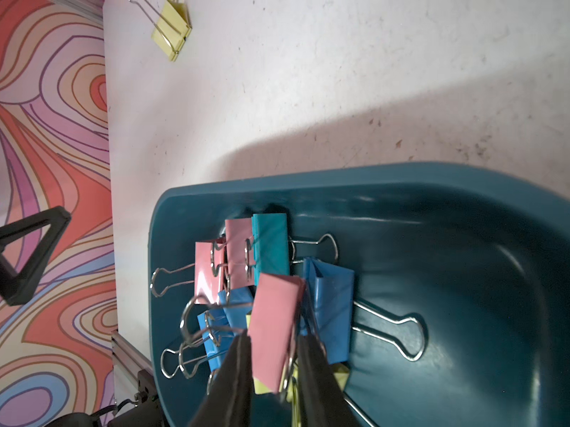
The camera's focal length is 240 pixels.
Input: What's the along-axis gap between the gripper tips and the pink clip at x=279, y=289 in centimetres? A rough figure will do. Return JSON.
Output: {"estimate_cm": 3}
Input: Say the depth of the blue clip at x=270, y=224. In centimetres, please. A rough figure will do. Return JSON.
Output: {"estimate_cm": 17}
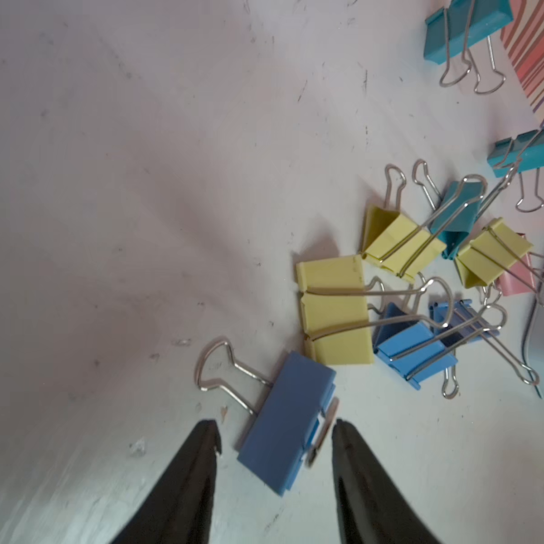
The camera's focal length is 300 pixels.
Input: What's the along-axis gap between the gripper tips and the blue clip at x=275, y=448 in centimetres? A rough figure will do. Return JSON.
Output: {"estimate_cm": 2}
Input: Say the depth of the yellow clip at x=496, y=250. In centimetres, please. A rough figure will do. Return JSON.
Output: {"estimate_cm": 24}
